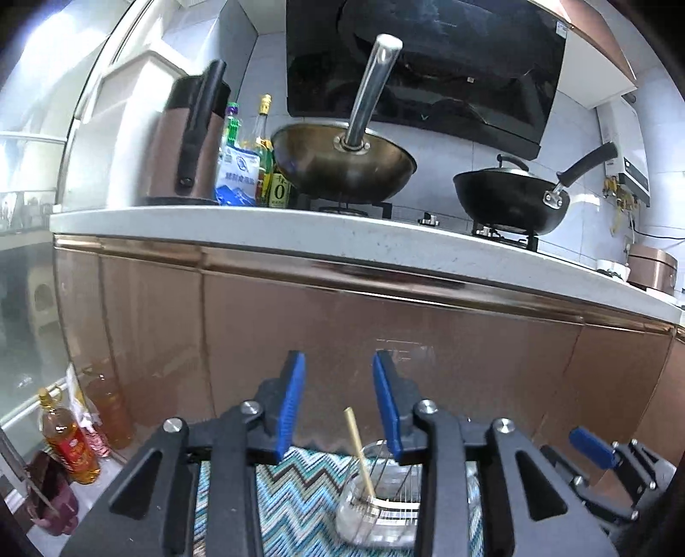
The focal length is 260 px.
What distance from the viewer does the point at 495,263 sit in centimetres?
26.4

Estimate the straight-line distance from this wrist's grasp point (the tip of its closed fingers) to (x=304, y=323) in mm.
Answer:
184

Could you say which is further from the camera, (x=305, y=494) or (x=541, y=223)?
(x=541, y=223)

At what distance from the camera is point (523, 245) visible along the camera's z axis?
0.513 meters

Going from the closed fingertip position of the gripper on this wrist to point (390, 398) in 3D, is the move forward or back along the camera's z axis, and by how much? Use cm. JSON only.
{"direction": "back", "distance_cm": 4.7}

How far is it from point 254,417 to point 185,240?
0.305 m

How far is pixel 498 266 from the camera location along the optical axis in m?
0.264

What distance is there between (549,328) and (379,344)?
0.823ft

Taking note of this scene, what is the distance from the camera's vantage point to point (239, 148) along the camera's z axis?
0.511 meters

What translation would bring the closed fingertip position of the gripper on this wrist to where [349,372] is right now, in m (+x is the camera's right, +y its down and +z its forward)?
(0.013, 0.071, 0.189)

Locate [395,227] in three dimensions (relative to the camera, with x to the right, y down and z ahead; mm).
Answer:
(59, -64, 269)

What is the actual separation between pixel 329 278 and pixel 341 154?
0.851 ft

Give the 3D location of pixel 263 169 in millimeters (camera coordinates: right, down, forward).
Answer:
(-196, -309, 612)

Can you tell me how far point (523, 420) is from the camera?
31.8cm

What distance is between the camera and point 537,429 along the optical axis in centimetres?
32.1

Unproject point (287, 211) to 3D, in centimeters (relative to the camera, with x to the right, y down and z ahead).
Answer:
(-5.8, -8.5, 27.8)

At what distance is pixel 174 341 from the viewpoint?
0.341 metres

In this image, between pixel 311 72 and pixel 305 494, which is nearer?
pixel 305 494

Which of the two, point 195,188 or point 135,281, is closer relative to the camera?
point 135,281

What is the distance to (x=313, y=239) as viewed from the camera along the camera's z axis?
0.281 metres

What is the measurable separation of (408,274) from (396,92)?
0.703 m

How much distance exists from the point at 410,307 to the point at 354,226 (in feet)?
0.363

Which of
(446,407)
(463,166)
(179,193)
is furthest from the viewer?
(463,166)

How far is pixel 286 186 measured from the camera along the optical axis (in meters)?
0.749

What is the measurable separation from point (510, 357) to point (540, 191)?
355 millimetres

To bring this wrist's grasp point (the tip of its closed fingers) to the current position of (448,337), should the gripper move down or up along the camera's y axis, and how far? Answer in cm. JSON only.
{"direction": "down", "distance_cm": 2.5}

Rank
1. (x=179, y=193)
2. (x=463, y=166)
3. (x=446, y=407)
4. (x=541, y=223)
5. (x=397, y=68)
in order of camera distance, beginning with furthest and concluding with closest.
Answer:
(x=463, y=166)
(x=397, y=68)
(x=541, y=223)
(x=179, y=193)
(x=446, y=407)
